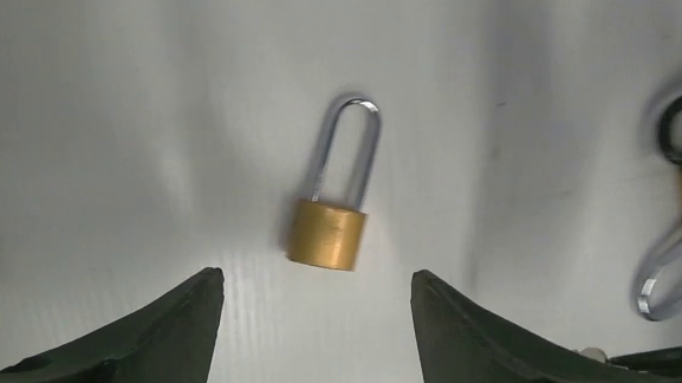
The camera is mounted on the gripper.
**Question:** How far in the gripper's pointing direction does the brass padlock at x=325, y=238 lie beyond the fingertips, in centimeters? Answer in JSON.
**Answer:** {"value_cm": 3.5}

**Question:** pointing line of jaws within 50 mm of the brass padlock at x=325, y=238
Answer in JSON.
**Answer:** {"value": true}

